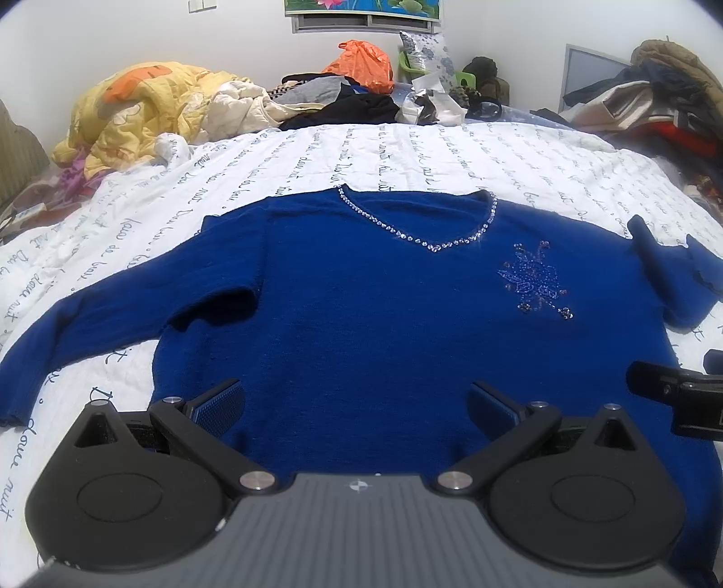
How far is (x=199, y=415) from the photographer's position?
0.313ft

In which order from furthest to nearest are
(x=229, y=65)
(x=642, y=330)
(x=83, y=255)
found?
(x=229, y=65) → (x=83, y=255) → (x=642, y=330)

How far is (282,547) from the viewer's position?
0.042 m

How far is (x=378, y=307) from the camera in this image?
0.242 meters

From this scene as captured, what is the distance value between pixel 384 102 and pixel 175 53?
166.8 centimetres

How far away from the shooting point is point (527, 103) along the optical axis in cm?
212.1

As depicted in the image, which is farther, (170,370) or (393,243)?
(393,243)

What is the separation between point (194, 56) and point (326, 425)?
228.4 centimetres

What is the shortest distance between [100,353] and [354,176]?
0.380 meters

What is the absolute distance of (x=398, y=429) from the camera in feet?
0.563

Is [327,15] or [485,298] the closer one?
[485,298]

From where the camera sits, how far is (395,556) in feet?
0.135

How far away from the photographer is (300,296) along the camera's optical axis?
25.3cm

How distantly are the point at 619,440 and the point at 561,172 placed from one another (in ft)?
1.878

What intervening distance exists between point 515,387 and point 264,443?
15.0 cm

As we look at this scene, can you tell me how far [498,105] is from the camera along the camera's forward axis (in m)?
0.906

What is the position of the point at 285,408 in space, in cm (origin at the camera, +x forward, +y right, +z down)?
(18.2, -4.0, 5.9)

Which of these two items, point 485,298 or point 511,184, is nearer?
point 485,298

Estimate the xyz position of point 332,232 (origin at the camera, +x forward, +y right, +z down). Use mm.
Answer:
(323, -23, -70)

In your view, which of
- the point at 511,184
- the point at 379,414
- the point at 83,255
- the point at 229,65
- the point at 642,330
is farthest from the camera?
the point at 229,65

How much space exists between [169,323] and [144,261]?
0.145 metres

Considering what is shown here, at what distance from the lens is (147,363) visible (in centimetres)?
21.3

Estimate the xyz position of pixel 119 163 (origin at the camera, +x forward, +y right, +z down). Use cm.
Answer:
(62.3, -58.4, -34.6)
